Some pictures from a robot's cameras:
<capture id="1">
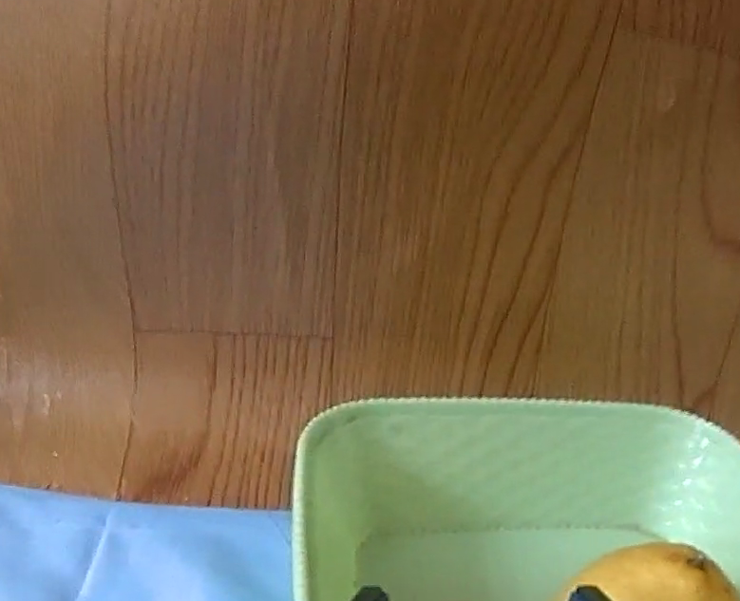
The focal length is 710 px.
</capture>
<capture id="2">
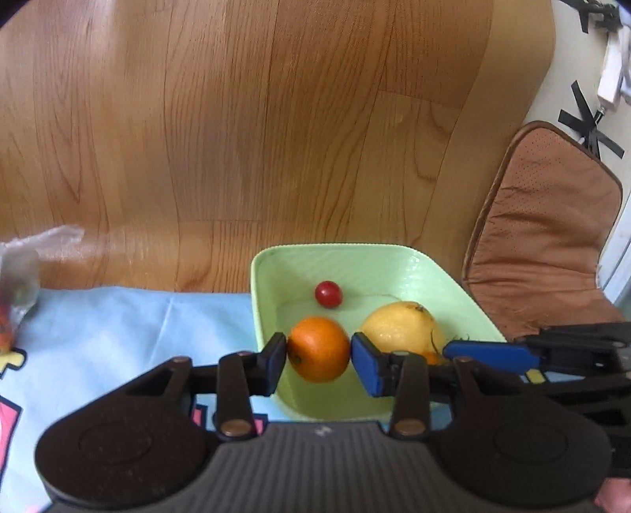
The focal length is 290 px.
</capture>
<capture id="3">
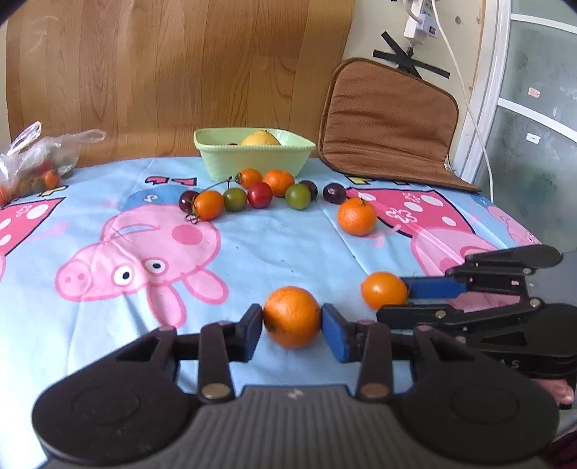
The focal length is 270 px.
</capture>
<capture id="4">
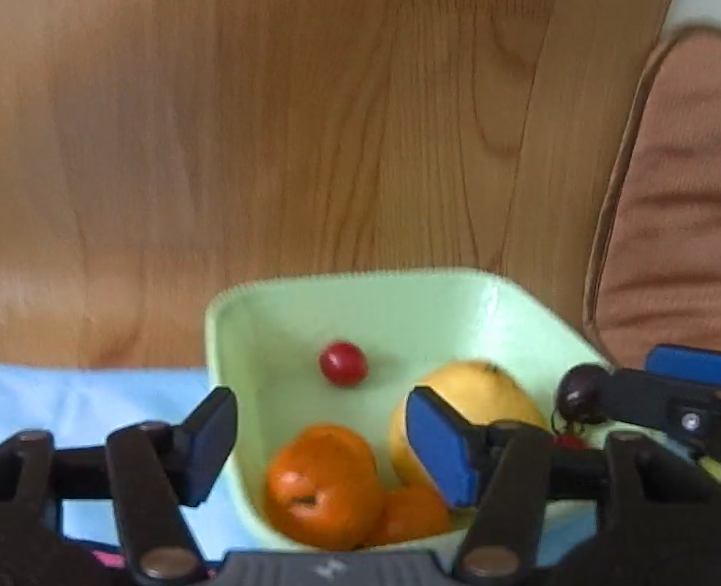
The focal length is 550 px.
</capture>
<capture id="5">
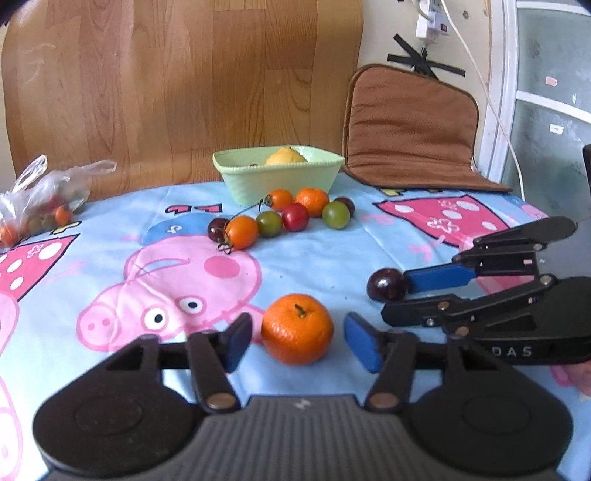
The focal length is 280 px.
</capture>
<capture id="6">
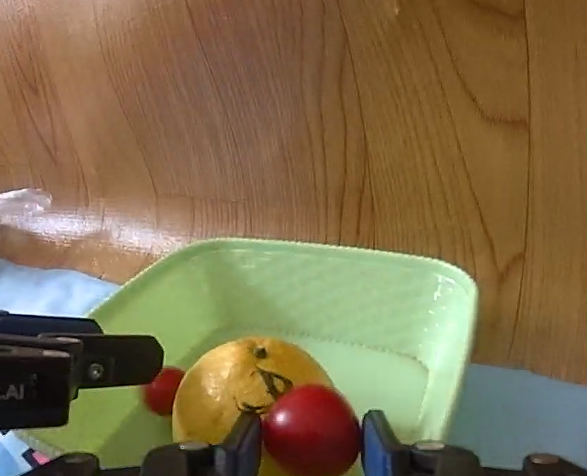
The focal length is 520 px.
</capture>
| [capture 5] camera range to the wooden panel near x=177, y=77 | 14 in |
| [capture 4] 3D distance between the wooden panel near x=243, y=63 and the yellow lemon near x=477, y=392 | 8 in |
